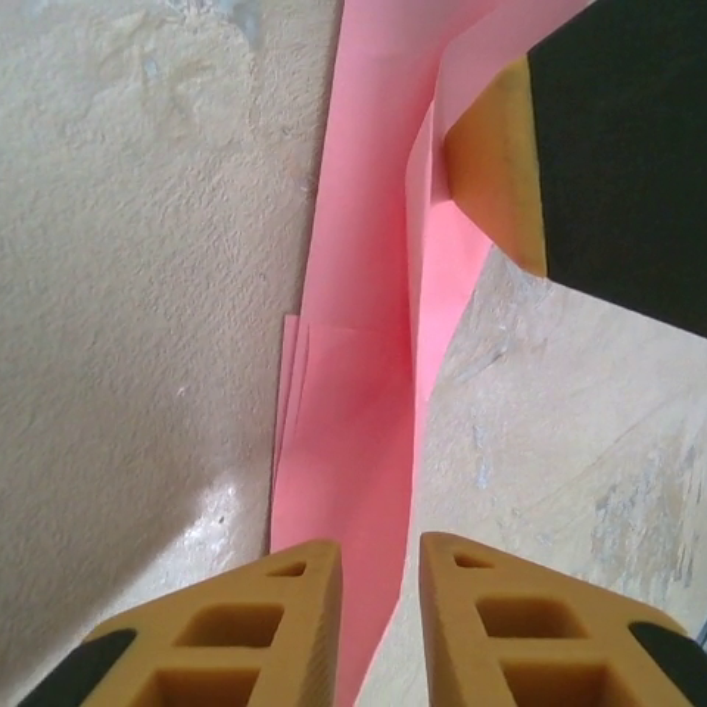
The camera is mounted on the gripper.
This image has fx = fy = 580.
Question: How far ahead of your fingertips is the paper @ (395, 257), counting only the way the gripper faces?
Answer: It's 5.8 cm.

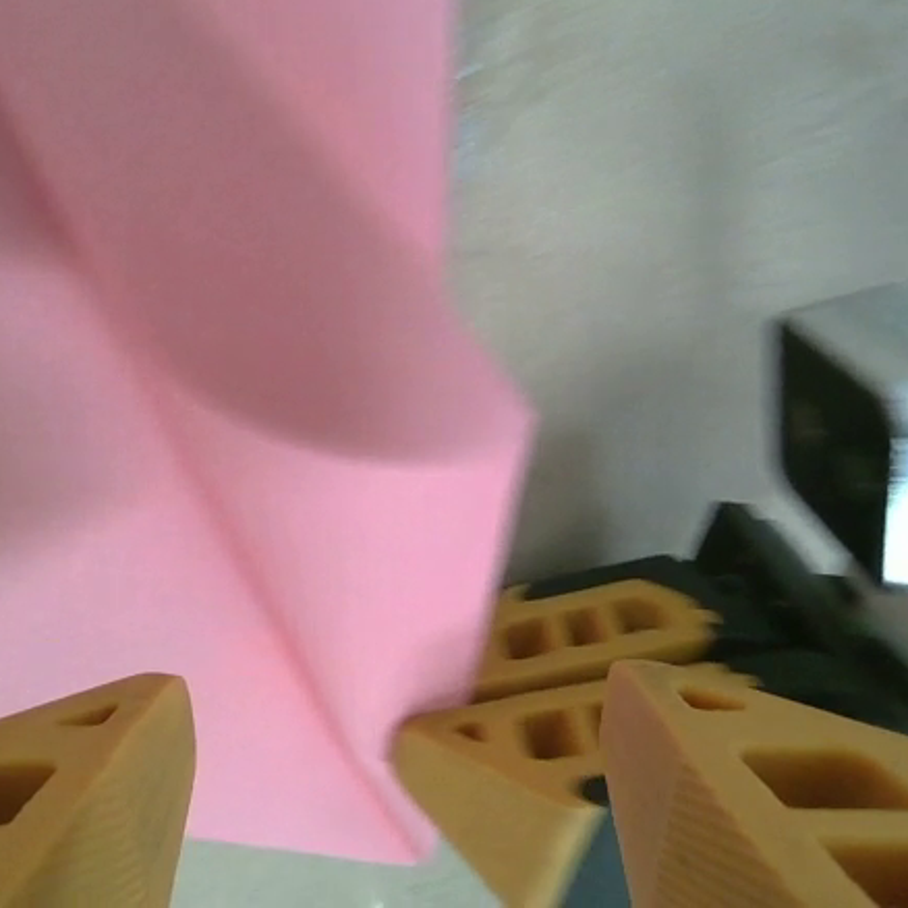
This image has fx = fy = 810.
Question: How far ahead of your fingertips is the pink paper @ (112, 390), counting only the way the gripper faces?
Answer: It's 2.9 cm.

